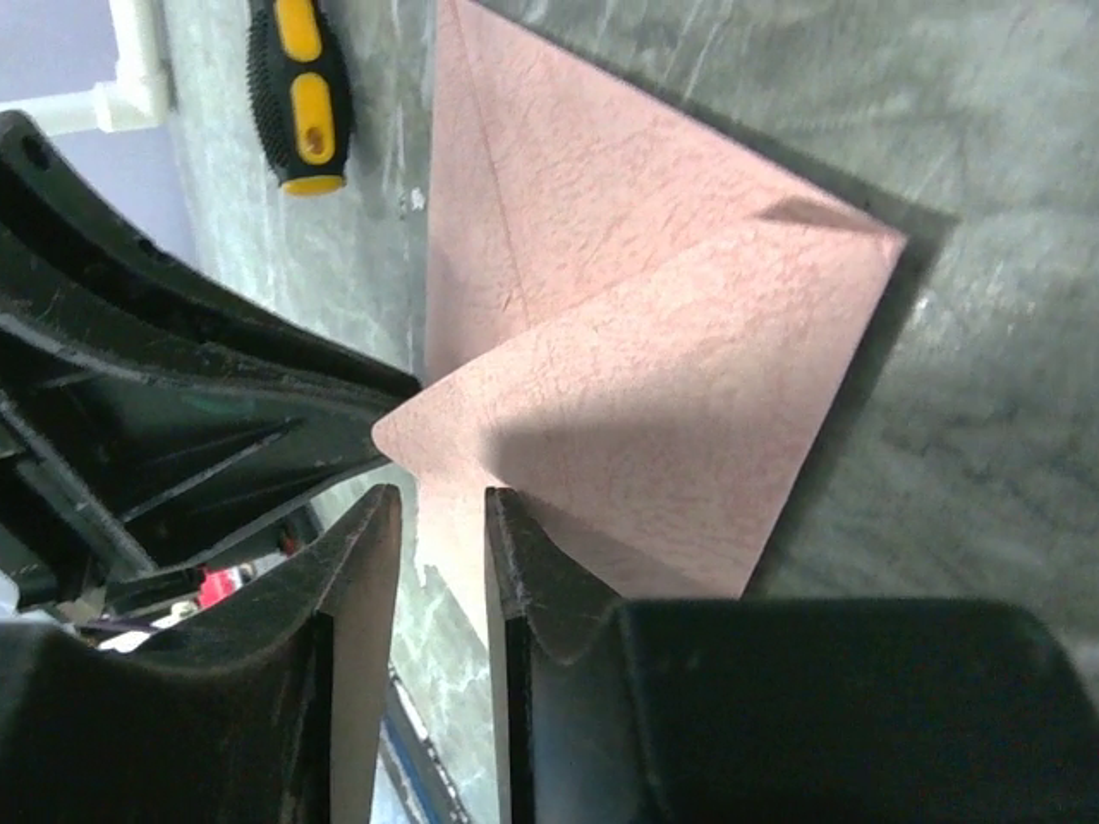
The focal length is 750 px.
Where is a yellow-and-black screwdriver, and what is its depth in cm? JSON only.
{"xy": [299, 86], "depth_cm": 19.3}
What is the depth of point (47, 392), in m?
0.16
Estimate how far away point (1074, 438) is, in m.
0.06
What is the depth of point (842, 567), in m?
0.09
